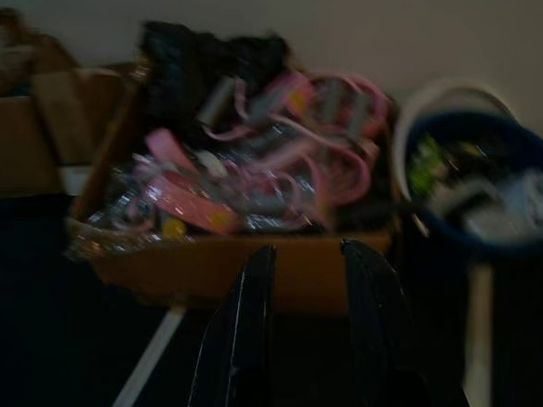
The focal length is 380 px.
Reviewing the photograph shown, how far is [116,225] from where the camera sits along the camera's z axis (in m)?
0.595

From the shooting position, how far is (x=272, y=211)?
0.605m

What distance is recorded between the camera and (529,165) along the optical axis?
2.341 ft

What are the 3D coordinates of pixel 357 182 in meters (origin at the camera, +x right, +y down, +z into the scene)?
(0.145, -0.035, 0.644)

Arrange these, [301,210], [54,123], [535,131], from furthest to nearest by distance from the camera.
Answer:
[54,123]
[535,131]
[301,210]

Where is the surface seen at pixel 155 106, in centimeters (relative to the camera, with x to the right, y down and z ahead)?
(-22.1, -18.5, 73.4)

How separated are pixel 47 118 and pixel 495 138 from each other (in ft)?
3.188

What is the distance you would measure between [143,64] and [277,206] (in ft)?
1.366

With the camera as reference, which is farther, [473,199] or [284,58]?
[284,58]

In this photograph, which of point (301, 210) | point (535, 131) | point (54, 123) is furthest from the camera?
point (54, 123)

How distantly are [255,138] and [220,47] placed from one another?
22.0 centimetres

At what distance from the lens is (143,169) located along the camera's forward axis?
0.616 metres

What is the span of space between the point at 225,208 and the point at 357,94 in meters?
0.305

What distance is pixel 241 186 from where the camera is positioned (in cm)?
63.9

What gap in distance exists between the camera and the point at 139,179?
59.3 centimetres

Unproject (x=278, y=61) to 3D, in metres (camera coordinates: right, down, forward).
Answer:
(0.014, -0.294, 0.793)

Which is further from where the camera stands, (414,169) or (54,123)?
(54,123)

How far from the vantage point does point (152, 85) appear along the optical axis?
29.36 inches

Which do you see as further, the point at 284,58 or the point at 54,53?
the point at 54,53

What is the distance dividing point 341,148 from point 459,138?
0.287m

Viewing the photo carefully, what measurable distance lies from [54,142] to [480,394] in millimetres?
1072

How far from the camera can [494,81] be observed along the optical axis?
2.281 feet

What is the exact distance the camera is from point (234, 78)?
0.721 meters
